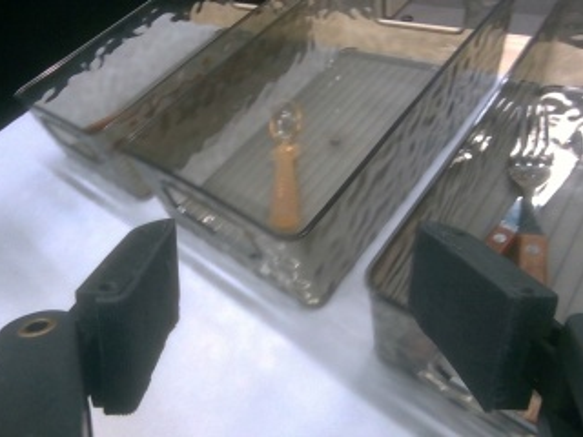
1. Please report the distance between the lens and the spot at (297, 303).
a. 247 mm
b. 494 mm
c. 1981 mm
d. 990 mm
a
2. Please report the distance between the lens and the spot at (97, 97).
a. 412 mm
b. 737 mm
a
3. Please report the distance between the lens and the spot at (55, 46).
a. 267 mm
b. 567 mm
b
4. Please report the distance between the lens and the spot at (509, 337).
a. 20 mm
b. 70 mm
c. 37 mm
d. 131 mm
b
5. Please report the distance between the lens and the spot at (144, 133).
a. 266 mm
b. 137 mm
a
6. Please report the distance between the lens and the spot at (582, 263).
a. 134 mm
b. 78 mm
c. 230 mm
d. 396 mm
c
